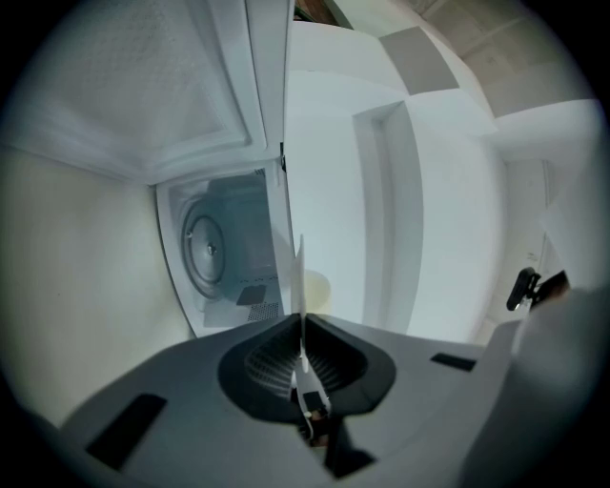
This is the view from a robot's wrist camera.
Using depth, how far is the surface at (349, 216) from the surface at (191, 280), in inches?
About 21 inches.
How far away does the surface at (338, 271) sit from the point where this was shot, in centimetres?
About 56 centimetres.
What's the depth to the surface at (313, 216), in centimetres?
About 51 centimetres.
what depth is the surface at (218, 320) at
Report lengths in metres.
About 0.24 metres.
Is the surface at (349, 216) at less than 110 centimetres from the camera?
Yes.
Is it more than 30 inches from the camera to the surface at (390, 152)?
No.
